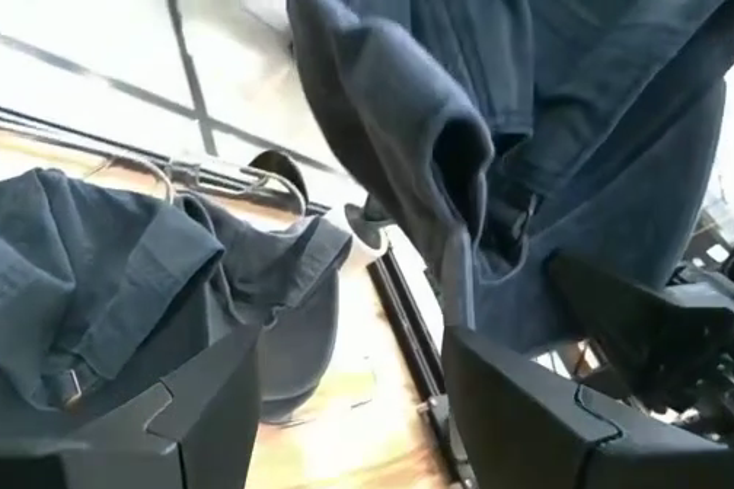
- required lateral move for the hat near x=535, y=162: right
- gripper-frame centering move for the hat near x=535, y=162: 8.5cm to the right, 2.8cm up
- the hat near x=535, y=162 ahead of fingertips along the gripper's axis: 11.6cm
